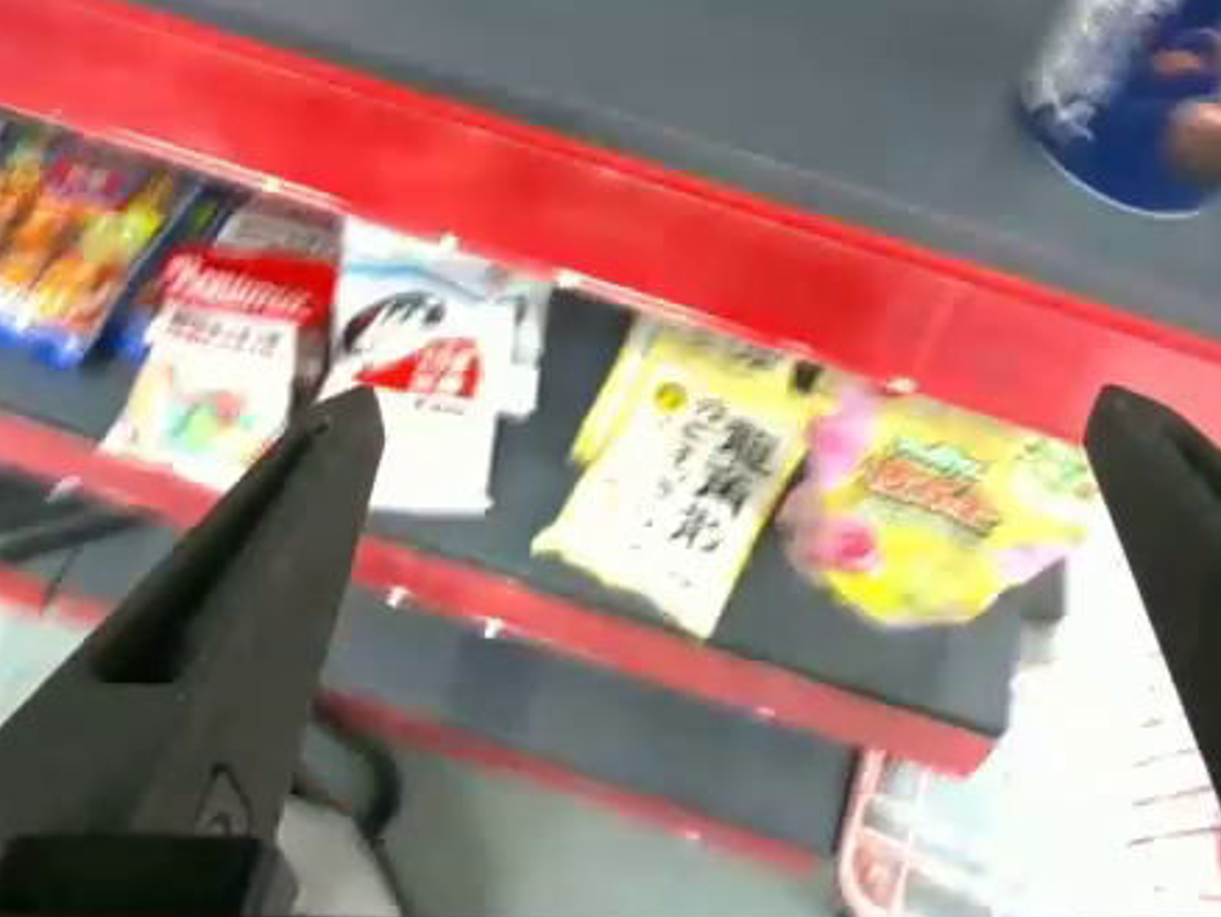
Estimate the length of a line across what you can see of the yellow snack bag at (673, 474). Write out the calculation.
Physical size ~ 12.2 cm
Opposite edges: (603, 439), (762, 520)
Apparent size = sqrt((762 - 603)**2 + (520 - 439)**2) = 178 px
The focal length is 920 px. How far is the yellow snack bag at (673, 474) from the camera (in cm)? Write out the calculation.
Depth = focal length * physical size / apparent size = 920 * 12.2 / 178 = 63.1 cm
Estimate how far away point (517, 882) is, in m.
0.955
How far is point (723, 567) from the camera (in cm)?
60.9
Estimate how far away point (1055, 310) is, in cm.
23.8
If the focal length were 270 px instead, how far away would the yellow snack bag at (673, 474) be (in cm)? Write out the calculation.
Depth = focal length * physical size / apparent size = 270 * 12.2 / 178 = 18.5 cm
